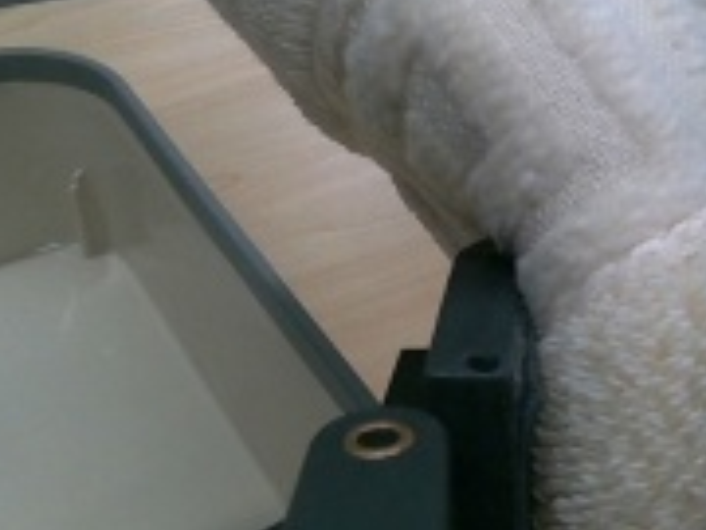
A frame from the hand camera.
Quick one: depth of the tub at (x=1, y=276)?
Somewhere near 0.364 meters.
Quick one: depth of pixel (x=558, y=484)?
Somewhere near 0.083 meters.
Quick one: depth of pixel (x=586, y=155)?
Somewhere near 0.081 meters.
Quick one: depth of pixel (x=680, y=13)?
Somewhere near 0.085 meters.
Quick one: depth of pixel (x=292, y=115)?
Somewhere near 0.455 meters.
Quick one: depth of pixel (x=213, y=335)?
Somewhere near 0.301 meters.
